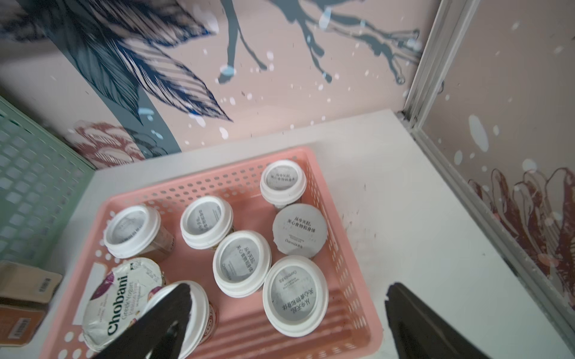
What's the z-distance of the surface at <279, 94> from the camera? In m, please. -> 0.459
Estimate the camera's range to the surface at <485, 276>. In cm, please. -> 27.6
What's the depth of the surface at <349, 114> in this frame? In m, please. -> 0.511
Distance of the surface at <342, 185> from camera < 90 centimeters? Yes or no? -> yes
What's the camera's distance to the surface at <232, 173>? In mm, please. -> 340
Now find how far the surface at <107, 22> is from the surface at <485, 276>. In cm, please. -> 67.5
